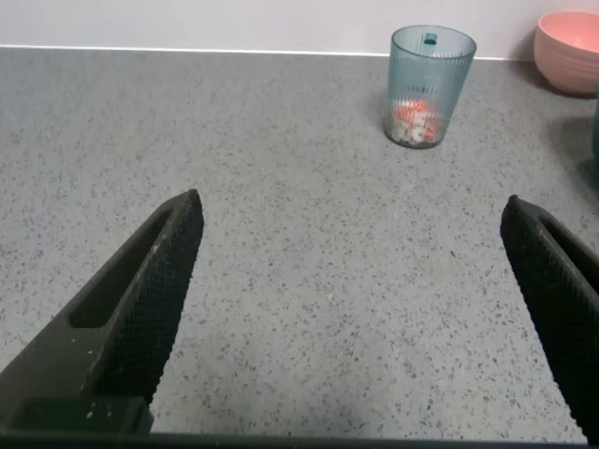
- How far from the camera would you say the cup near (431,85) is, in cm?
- 40.2 cm
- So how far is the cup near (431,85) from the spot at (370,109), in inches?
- 4.9 in
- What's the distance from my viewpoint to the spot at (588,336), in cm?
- 7.8 cm
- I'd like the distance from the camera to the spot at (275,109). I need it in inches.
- 20.5 in
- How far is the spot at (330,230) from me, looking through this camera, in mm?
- 370 mm
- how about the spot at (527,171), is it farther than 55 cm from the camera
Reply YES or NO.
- NO
